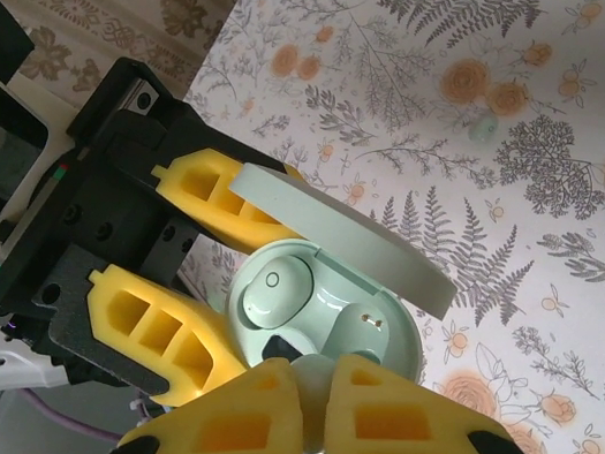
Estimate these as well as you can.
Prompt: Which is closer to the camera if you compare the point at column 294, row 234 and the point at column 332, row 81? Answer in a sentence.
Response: The nearer to the camera, of the point at column 294, row 234 and the point at column 332, row 81, is the point at column 294, row 234.

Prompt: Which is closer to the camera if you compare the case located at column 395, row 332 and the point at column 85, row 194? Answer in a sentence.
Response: The nearer to the camera, of the case located at column 395, row 332 and the point at column 85, row 194, is the case located at column 395, row 332.

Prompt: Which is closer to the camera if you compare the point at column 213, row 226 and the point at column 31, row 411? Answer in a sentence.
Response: The nearer to the camera, of the point at column 213, row 226 and the point at column 31, row 411, is the point at column 213, row 226.

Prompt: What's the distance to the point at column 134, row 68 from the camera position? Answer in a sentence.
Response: The distance between the lens and the point at column 134, row 68 is 15.2 cm.

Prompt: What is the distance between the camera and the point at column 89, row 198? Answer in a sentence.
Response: The picture puts the point at column 89, row 198 at a depth of 14.1 cm.

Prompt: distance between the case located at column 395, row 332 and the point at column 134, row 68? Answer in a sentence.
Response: A straight line from the case located at column 395, row 332 to the point at column 134, row 68 would be 12.1 cm long.

